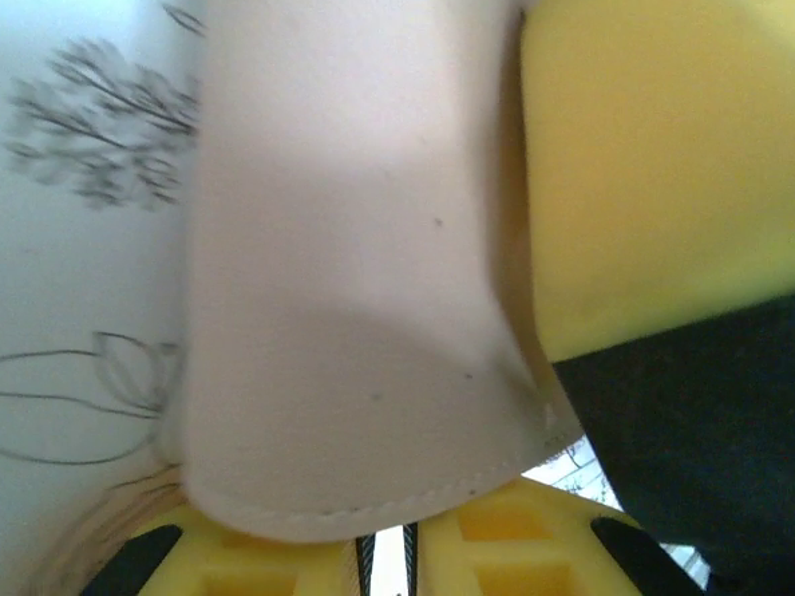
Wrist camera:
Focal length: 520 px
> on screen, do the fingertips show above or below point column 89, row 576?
above
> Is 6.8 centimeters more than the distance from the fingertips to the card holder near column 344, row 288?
yes
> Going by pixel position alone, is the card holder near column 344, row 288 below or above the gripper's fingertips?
above
